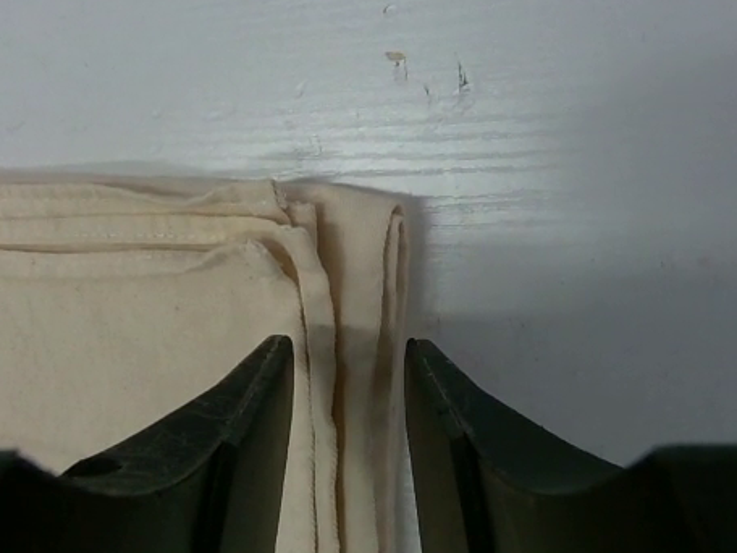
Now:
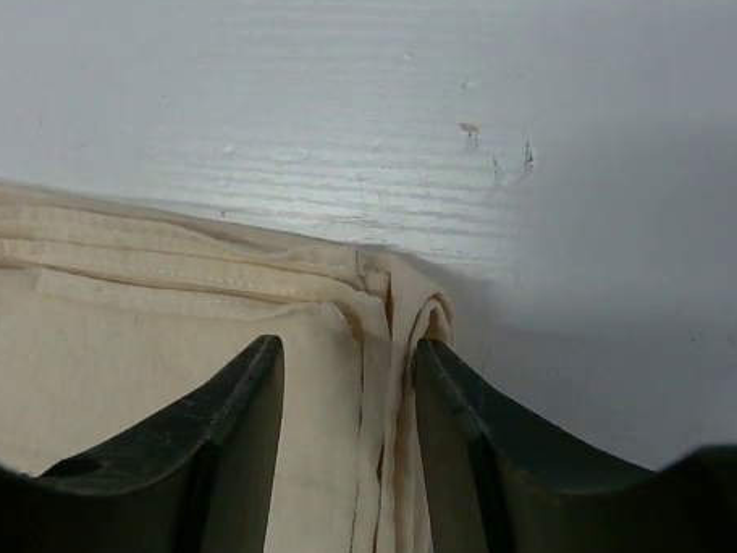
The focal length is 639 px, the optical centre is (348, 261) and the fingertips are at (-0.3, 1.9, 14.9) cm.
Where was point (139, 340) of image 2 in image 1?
[83, 309]
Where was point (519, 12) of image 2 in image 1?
out of view
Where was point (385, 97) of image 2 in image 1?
[306, 35]
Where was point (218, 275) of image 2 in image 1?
[148, 231]
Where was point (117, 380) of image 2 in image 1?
[65, 354]
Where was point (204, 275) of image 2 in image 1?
[134, 233]
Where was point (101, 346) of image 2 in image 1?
[46, 321]
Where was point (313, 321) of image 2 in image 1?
[244, 265]
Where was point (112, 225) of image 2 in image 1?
[40, 194]
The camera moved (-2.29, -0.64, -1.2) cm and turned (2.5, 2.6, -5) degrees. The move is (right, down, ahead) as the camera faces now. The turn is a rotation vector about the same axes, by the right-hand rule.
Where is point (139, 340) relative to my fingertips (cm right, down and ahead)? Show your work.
In image 1: (83, 309)
Lens distortion: small
With the camera's turn undone = (83, 309) rotated by (-2.5, -2.6, 5) degrees = (43, 313)
Disparity in x = 43 - 139 = -96 px
Pixels from centre = 43 - 348 = -305 px
Depth = (focal length × move right - pixels from centre × move ahead) / disparity = (639 × (-2.29) - (-305) × (-1.2)) / (-96) = (-1463.31 - 366) / (-96) = -1829.31 / (-96) = 19.1 cm
Right of the camera = (x - centre x) × depth / focal length = (139 - 348) × 19.1 / 639 = -6.2 cm
Down from the camera = (y - centre y) × depth / focal length = (340 - 261) × 19.1 / 639 = 2.4 cm
Offset = (right, down, depth) - fingertips = (-6.2, 2.4, 19.1) - (-0.3, 1.9, 14.9) = (-5.9, 0.5, 4.2) cm
Is that point where the fingertips would close? no
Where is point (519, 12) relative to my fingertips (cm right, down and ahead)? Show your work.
In image 1: out of view, so can't triangulate
Depth ≈ 16.2 cm
Right of the camera = (x - centre x) × depth / focal length = (519 - 348) × 16.2 / 639 = 4.3 cm
Down from the camera = (y - centre y) × depth / focal length = (12 - 261) × 16.2 / 639 = -6.3 cm
Offset = (right, down, depth) - fingertips = (4.3, -6.3, 16.2) - (-0.3, 1.9, 14.9) = (4.6, -8.2, 1.3) cm
Is that point where the fingertips would close? no
